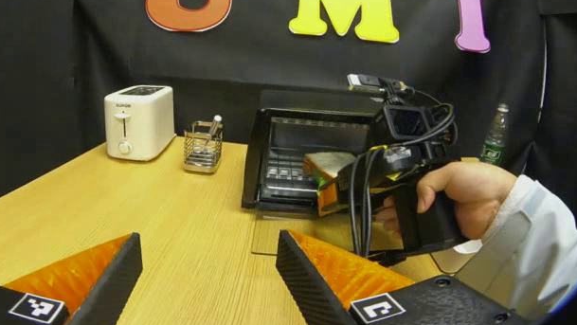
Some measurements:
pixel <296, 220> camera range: 479 mm.
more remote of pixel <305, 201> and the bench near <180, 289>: Pixel <305, 201>.
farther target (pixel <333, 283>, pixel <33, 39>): Pixel <33, 39>.
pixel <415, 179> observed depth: 317 mm.
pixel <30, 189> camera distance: 391 mm.
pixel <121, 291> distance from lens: 107 mm.
